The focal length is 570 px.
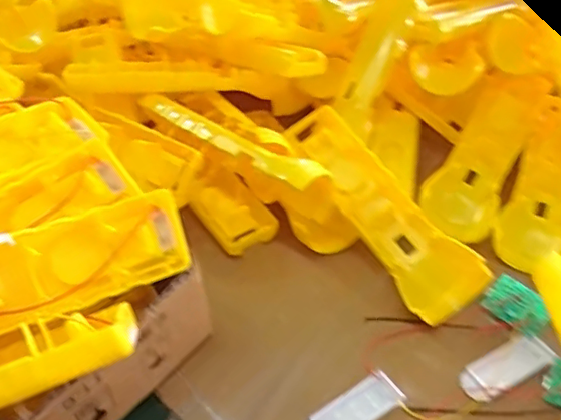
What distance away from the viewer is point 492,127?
0.43 meters

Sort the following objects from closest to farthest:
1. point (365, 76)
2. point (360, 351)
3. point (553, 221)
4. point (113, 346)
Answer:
point (113, 346)
point (360, 351)
point (553, 221)
point (365, 76)

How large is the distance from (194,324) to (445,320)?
0.510 feet

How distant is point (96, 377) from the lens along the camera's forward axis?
0.842ft

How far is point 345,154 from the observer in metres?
0.39

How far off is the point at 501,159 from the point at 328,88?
0.15m

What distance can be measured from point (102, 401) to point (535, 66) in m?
0.39

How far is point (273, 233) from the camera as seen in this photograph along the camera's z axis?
39.8 cm

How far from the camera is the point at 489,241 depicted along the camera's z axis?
0.38 metres

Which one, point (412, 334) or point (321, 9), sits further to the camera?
point (321, 9)

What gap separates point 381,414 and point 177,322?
0.398 ft

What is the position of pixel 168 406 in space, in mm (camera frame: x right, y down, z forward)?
(-63, 110, 315)

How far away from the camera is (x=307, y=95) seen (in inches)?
18.39

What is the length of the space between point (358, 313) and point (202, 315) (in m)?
0.10

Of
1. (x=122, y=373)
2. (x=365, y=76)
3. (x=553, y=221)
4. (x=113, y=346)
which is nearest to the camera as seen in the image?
(x=113, y=346)

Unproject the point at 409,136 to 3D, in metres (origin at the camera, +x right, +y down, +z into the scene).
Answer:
(0.103, -0.058, 0.452)

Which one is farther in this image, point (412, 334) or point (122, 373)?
point (412, 334)

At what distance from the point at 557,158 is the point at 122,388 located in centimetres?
33.7

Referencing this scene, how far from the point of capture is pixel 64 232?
259mm

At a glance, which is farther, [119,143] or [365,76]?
[365,76]

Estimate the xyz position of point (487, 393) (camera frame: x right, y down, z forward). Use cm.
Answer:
(11.3, 10.1, 31.0)

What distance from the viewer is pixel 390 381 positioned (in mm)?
319

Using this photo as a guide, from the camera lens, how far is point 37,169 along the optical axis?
286mm
